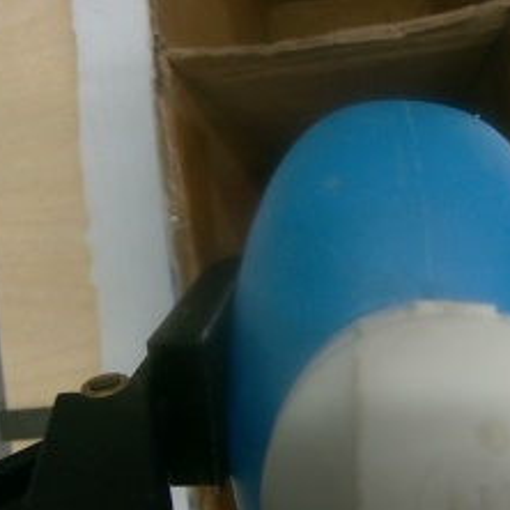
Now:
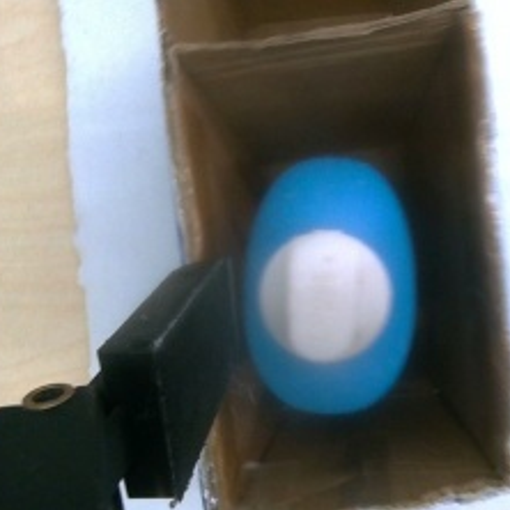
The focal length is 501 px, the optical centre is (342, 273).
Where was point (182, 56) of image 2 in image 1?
[177, 62]
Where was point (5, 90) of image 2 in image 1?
[17, 74]
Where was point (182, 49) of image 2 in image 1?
[176, 55]
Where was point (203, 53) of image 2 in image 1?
[201, 60]
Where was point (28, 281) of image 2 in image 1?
[41, 276]
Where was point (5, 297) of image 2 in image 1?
[19, 292]
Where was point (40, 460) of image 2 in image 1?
on the gripper
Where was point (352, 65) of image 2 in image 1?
[380, 67]
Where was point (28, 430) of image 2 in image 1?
on the gripper
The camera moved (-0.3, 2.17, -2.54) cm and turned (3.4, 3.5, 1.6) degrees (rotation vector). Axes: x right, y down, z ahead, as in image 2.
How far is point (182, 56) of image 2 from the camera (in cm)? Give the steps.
In image 1: (177, 62)
Lens distortion: small
With the camera's turn undone = (177, 62) rotated by (-3.4, -3.5, -1.6) degrees = (141, 97)
Parallax in x = 141 − 182 = -41 px
Pixels from centre = 141 − 342 = -201 px
Depth = (focal length × move right − pixels from centre × move ahead) / parallax = (501 × (-0.3) − (-201) × (-2.54)) / (-41) = (-150.3 − 510.54) / (-41) = -660.84 / (-41) = 16.1 cm
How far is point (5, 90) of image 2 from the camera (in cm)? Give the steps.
In image 1: (17, 74)
Lens distortion: small
With the camera's turn undone = (17, 74) rotated by (-3.4, -3.5, -1.6) degrees = (-26, 110)
Parallax in x = -26 − 5 = -31 px
Pixels from centre = -26 − 342 = -368 px
Depth = (focal length × move right − pixels from centre × move ahead) / parallax = (501 × (-0.3) − (-368) × (-2.54)) / (-31) = (-150.3 − 934.72) / (-31) = -1085.02 / (-31) = 35.0 cm
